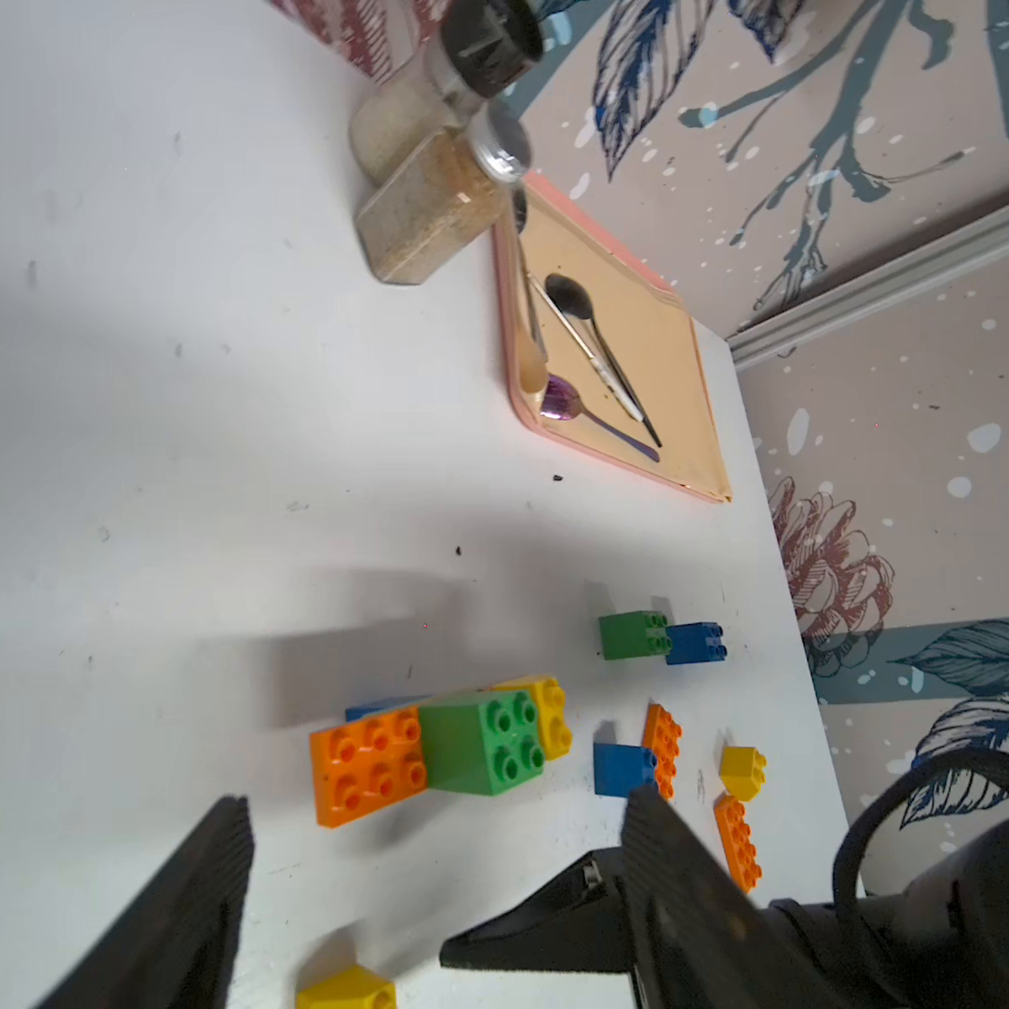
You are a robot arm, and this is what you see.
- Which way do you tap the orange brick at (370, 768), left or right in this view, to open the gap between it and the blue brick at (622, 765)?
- Left.
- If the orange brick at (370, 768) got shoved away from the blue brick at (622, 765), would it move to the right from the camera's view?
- No.
